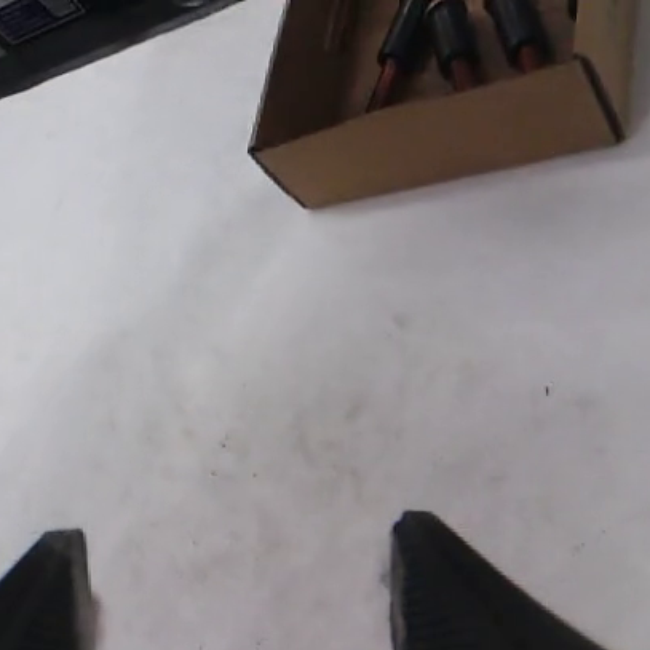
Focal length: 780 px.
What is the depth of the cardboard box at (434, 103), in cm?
32.1
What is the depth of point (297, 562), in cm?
29.8
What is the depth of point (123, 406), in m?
0.404
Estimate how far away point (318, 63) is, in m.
0.394
